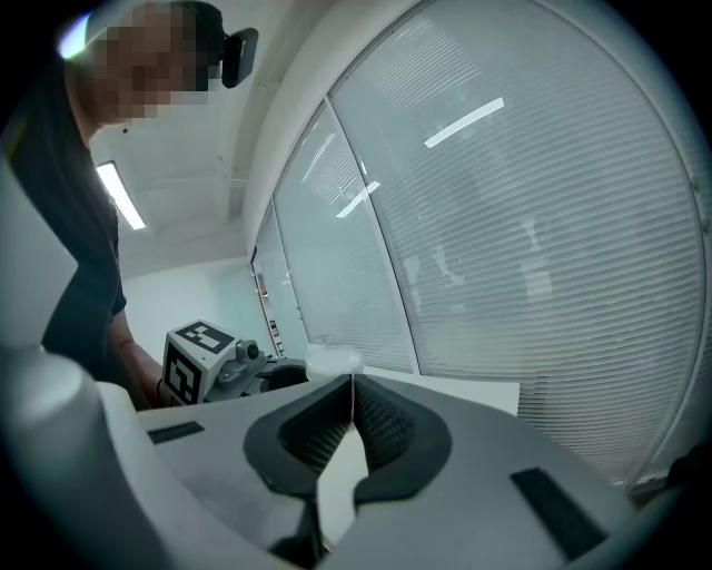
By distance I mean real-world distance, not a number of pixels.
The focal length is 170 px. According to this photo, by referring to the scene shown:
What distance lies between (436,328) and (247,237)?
9.827ft

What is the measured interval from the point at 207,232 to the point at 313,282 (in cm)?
296.9

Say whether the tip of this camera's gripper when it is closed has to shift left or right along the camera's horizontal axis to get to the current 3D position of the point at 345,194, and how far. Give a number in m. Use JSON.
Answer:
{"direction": "left", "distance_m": 0.053}

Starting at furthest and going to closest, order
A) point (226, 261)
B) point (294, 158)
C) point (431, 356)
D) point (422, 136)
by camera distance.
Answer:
point (226, 261) → point (294, 158) → point (431, 356) → point (422, 136)

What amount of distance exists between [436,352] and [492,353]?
201 millimetres

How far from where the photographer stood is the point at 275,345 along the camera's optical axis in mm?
2578

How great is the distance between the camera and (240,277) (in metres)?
2.619

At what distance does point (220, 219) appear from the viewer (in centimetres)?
242.9

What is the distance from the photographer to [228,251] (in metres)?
2.591

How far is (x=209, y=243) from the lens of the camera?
8.022 feet

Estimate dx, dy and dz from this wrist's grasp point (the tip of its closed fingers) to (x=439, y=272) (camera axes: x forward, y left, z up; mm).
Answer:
(421, -280, 103)

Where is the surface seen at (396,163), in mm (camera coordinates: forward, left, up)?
(539, -144, 464)

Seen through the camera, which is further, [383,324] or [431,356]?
[383,324]

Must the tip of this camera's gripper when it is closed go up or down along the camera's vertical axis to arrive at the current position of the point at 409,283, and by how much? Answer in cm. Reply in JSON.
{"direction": "up", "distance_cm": 6.7}

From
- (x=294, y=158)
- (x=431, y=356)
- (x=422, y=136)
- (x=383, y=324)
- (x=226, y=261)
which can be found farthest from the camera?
(x=226, y=261)

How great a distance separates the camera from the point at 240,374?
13.2 cm

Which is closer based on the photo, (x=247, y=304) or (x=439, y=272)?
(x=439, y=272)

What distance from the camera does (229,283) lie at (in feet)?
8.291

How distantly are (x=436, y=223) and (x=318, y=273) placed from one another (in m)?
0.758

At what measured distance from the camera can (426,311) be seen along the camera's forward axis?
23.20 inches

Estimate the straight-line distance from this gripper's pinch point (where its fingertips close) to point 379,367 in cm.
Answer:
80.1

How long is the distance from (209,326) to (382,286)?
61.8 cm

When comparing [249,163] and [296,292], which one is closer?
[296,292]

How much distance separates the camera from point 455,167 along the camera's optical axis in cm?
40.6

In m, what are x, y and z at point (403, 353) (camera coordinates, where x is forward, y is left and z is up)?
(0.694, -0.197, -0.289)

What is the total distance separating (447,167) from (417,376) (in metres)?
0.775

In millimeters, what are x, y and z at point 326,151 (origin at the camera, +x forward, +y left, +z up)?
(783, 175, 752)
